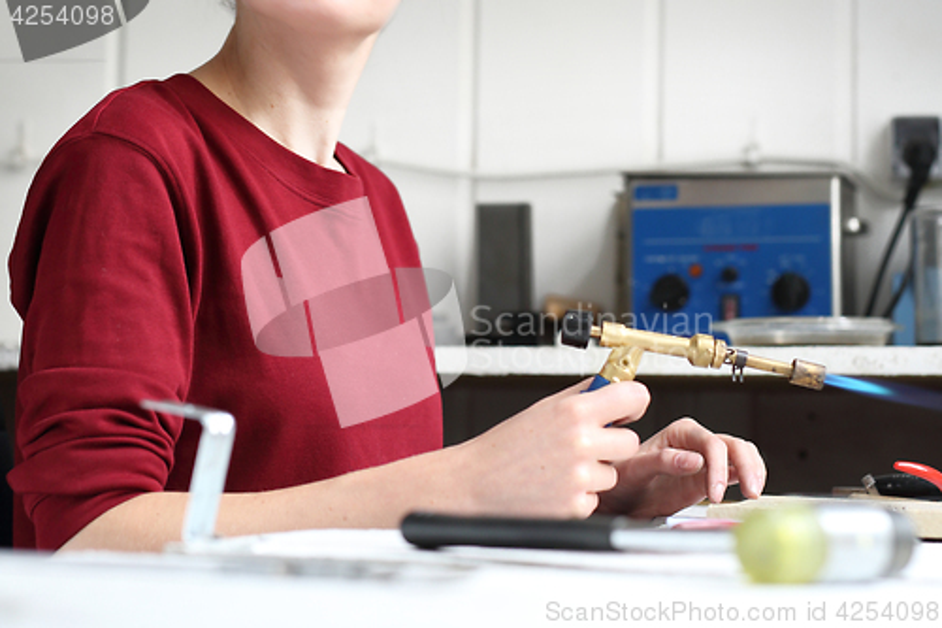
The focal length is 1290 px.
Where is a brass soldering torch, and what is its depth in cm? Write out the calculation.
Position in the image: (677, 347)
Endpoints: (562, 336), (824, 374)
Size in pixels = √((824 - 562)² + (374 - 336)²) = 265 px
Real size ≈ 19.4 cm
Depth = focal length × real size / size in pixels = 1290 × 19.4 / 265 = 94.4 cm
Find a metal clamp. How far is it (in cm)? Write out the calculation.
Position in the image: (204, 466)
Endpoints: (200, 406), (208, 540)
Size in pixels = √((208 - 200)² + (540 - 406)²) = 134 px
Real size ≈ 7.2 cm
Depth = focal length × real size / size in pixels = 1290 × 7.2 / 134 = 69.3 cm
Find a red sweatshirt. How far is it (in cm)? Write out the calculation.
Position in the image: (206, 310)
Endpoints: (25, 336), (417, 283)
Size in pixels = √((417 - 25)² + (336 - 283)²) = 396 px
Real size ≈ 35.9 cm
Depth = focal length × real size / size in pixels = 1290 × 35.9 / 396 = 116.9 cm
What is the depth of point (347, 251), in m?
1.415
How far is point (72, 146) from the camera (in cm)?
106.5
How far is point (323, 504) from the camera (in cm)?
93.0
